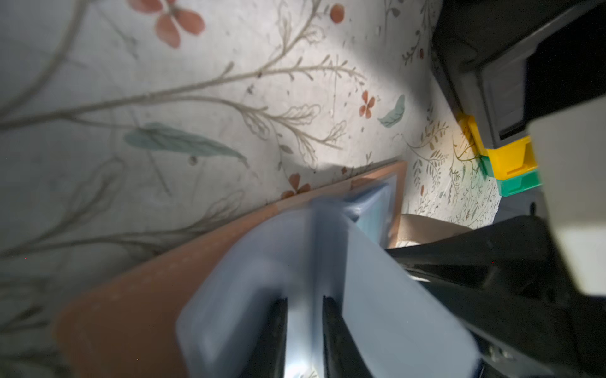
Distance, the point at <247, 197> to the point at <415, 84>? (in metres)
Close to 0.121 meters.
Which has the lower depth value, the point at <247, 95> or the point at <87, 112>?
Should be the point at <87, 112>.
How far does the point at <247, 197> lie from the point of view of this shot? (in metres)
The depth is 0.073 meters.
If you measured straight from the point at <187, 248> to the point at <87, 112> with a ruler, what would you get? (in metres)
Around 0.037 meters, point to point.
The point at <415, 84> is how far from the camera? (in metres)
Maybe 0.129 meters.
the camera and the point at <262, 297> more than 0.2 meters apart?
No.
